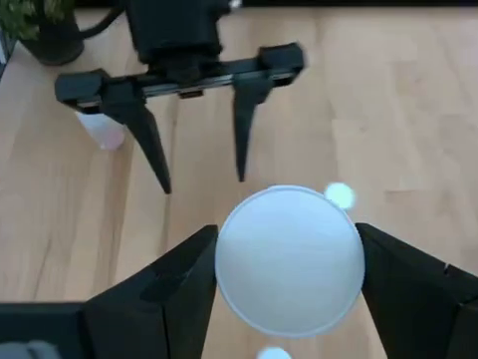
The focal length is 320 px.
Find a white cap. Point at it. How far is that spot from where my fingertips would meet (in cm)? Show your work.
Where the fingertips would meet: pixel (284, 236), depth ≈ 10.9 cm
White cap: pixel (290, 257), depth ≈ 9.6 cm
Forward = object depth - fingertip depth = 9.6 - 10.9 = -1.3 cm
Right of the fingertips ≈ 0.0 cm
Down from the fingertips ≈ 0.4 cm
Straight-line distance = sqrt(forward^2 + right^2 + down^2) = sqrt((-1.3)^2 + 0.0^2 + 0.4^2) = 1.4 cm
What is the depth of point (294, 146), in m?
0.376
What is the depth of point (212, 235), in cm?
9.5
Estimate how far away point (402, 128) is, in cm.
39.1
